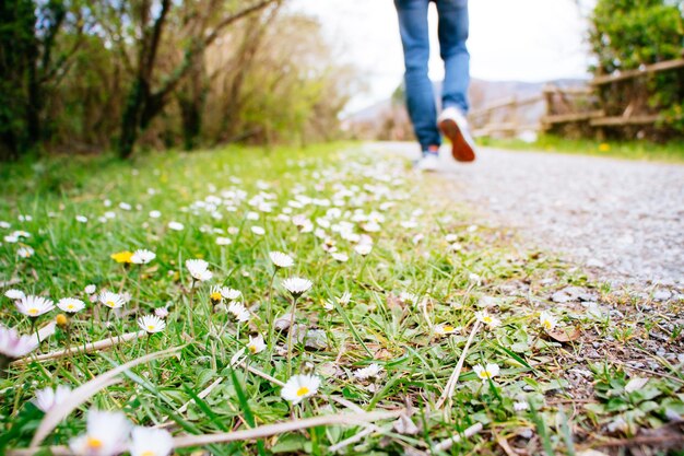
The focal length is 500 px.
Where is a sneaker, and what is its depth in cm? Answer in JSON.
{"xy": [457, 135], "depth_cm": 216.7}
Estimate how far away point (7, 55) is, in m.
2.62
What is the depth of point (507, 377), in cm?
82.3
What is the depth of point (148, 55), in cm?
303.1
